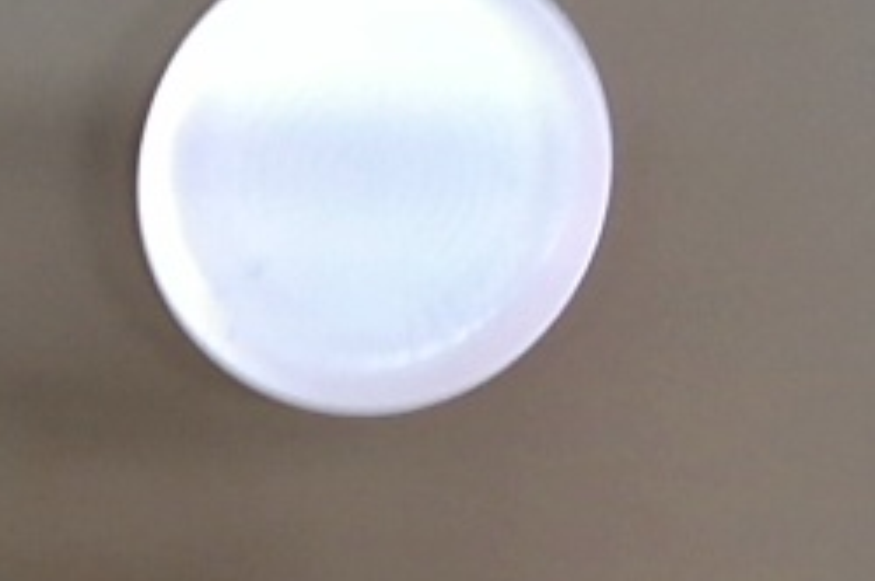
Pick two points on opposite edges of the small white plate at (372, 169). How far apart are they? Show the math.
Actual size ~ 18.3 cm
Edge pixels: (170, 70), (580, 275)
Apparent size = sqrt((580 - 170)**2 + (275 - 70)**2) = 458 px
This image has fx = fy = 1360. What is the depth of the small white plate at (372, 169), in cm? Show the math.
Distance = focal length * actual size / apparent size = 1360 * 18.3 / 458 = 54.3 cm
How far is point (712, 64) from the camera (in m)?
0.545
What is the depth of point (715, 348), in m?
0.591
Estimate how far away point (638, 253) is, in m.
0.569
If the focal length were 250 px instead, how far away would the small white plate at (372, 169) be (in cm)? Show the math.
Distance = focal length * actual size / apparent size = 250 * 18.3 / 458 = 10.0 cm
